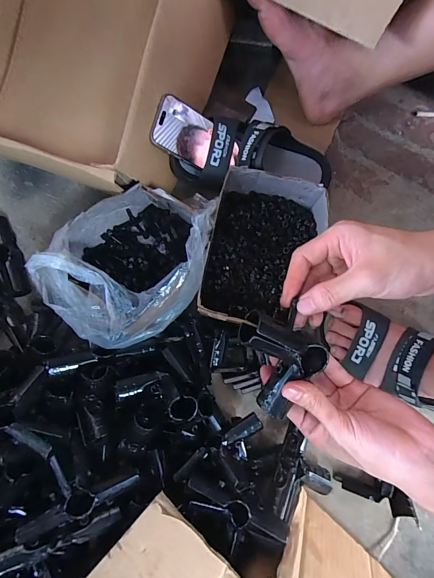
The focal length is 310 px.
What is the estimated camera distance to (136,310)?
362 mm

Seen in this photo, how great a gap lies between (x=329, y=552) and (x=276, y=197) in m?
0.47

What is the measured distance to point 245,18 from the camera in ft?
1.58

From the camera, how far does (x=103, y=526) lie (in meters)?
0.35

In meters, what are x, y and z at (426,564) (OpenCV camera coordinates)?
(0.289, 0.379, 0.431)

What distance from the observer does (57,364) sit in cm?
37.1

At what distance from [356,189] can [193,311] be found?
34.4 cm

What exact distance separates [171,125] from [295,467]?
1.587ft

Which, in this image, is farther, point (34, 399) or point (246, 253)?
point (246, 253)

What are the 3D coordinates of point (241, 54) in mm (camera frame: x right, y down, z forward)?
(40, -381, 508)

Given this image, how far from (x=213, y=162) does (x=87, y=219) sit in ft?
0.64

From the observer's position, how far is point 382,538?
0.44m

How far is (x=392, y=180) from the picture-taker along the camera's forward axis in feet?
1.74

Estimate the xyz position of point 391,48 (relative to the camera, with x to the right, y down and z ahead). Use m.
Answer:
(0.231, -0.319, 0.415)

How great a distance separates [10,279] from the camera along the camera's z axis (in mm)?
473

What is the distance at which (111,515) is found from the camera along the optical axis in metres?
0.36

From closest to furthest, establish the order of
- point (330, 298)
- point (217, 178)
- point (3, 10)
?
point (330, 298) → point (217, 178) → point (3, 10)

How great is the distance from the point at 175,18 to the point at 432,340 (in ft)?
1.78

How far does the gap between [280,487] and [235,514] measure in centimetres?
7.3

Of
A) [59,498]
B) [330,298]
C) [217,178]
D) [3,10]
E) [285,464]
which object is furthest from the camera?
[3,10]

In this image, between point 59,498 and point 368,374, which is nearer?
point 59,498

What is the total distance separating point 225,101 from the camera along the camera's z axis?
0.53 m

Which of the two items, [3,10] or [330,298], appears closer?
[330,298]
